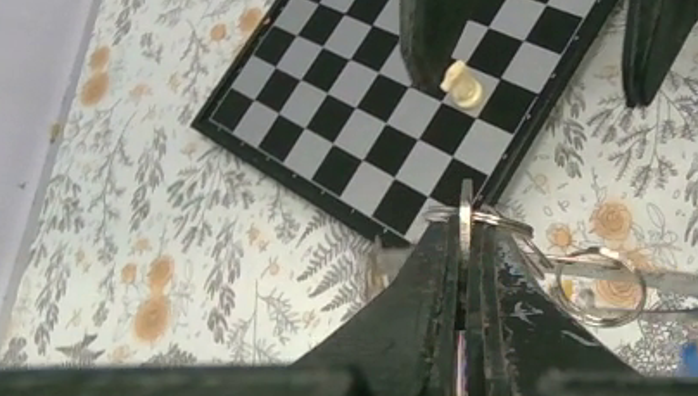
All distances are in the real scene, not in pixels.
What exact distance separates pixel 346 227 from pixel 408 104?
0.112 m

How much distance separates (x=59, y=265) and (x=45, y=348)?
8.0cm

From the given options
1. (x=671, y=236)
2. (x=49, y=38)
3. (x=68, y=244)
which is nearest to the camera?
(x=671, y=236)

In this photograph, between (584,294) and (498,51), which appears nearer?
(584,294)

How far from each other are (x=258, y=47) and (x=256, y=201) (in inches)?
5.89

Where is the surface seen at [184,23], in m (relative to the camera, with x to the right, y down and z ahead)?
(-0.170, -0.186, 0.822)

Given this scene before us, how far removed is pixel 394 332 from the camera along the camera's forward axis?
3.56 inches

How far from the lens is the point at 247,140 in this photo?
68.5 centimetres

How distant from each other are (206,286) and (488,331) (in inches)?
23.83

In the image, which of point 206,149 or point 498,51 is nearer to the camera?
point 498,51

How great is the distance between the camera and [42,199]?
2.744ft

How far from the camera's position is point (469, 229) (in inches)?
5.35

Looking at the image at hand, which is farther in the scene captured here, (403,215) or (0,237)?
(0,237)

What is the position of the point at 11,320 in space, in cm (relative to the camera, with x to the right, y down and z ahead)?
(-31.8, 11.6, 79.3)

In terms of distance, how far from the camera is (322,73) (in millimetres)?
666

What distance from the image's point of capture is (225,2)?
80.0cm

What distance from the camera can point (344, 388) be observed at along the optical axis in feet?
0.118

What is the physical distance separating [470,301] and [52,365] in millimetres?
710

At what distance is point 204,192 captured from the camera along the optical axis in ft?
2.356

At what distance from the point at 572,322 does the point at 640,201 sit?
44.4cm

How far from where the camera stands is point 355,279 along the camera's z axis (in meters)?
0.601

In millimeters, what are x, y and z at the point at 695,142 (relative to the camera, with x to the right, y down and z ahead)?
(244, -38, 490)

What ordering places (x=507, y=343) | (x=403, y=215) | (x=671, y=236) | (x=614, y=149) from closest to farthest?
(x=507, y=343) → (x=671, y=236) → (x=614, y=149) → (x=403, y=215)
